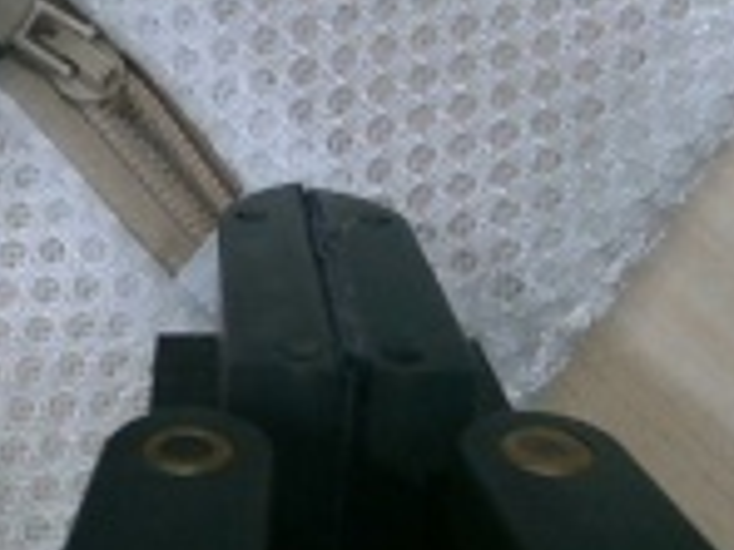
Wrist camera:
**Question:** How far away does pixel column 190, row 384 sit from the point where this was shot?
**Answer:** 0.076 m

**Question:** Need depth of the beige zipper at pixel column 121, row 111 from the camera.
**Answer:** 0.112 m

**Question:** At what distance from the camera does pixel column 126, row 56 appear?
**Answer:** 0.113 m

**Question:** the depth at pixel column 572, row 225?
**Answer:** 0.109 m

